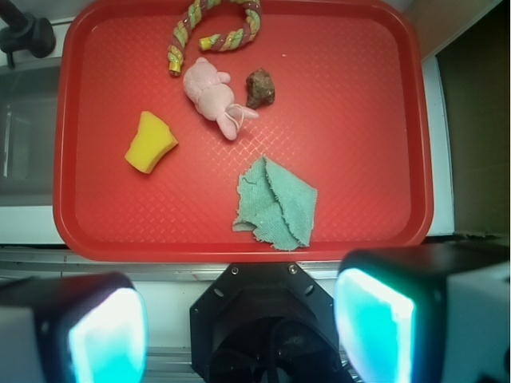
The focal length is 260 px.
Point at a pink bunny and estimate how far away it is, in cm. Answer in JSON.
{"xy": [206, 89], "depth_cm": 24.9}
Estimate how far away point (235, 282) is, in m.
0.261
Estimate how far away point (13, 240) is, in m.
0.280
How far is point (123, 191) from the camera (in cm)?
28.0
